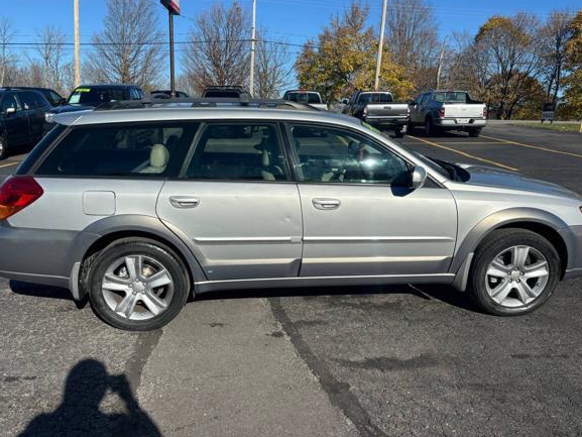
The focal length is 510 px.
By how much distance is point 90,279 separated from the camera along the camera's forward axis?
12.3 feet

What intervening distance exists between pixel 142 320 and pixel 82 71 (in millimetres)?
38891

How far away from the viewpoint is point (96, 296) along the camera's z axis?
3.78 m

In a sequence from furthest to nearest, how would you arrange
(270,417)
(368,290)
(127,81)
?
(127,81) > (368,290) > (270,417)

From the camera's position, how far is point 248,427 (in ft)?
8.95

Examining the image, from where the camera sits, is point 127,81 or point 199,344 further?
point 127,81

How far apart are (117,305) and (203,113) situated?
1592 millimetres

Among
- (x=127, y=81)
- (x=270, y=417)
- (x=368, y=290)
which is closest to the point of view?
(x=270, y=417)

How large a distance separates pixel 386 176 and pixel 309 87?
3548 cm

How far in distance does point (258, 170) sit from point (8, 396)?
219 cm

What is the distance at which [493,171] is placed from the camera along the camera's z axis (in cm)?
485

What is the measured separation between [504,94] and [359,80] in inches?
943

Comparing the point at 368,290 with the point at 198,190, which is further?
the point at 368,290

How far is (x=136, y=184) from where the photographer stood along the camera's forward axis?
3708 millimetres

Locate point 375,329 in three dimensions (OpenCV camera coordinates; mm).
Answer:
(644, 843, 3871)

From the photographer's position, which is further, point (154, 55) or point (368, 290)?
point (154, 55)

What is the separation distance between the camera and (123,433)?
269cm

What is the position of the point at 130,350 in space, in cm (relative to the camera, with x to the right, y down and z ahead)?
(-111, 92, 354)

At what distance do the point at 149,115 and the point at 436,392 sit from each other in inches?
110

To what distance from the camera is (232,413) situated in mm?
2850

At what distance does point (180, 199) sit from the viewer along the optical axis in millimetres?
3691

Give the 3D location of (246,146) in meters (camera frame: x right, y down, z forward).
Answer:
(-0.35, -0.56, 3.96)

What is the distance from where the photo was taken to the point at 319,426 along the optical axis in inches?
108
